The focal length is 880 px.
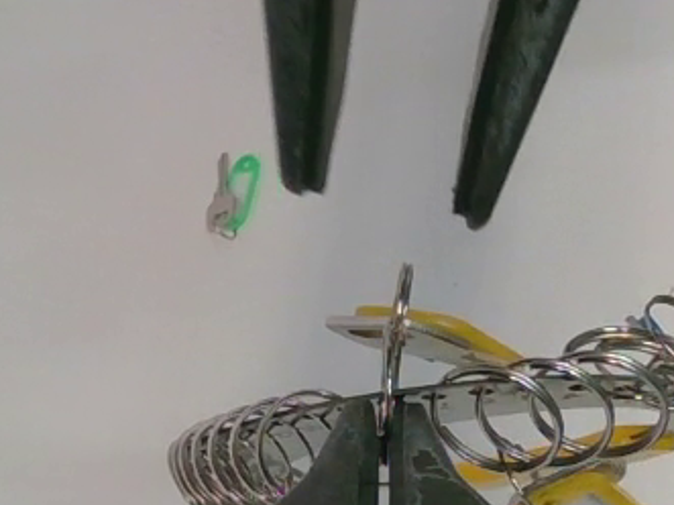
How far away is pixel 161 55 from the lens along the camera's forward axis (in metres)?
0.630

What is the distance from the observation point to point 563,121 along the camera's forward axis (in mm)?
443

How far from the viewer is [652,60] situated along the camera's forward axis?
16.86 inches

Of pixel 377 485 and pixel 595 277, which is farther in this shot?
pixel 595 277

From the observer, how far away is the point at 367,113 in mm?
513

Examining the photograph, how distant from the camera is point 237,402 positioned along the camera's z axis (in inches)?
19.44

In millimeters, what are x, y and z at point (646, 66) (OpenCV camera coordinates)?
(153, -91, 429)

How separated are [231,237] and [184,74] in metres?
0.139

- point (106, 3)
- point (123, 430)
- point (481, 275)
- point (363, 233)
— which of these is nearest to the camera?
point (481, 275)

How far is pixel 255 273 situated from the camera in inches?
20.40

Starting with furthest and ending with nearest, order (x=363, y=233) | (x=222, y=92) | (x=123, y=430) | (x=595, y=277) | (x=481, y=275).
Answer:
(x=222, y=92) → (x=123, y=430) → (x=363, y=233) → (x=481, y=275) → (x=595, y=277)

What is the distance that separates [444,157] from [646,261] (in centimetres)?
12.8

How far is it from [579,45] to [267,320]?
22.4cm

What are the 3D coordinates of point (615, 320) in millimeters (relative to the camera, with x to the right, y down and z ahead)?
(128, 31, 393)

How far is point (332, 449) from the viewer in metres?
0.117

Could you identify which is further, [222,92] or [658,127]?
[222,92]

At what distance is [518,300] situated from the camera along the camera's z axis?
422 millimetres

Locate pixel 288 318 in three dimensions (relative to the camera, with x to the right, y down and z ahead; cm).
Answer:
(-2.6, 3.8, 49.3)

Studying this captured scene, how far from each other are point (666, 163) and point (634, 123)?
28 mm

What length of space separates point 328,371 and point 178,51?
0.900ft

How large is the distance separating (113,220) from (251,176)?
0.115 metres

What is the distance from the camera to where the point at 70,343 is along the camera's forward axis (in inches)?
22.97
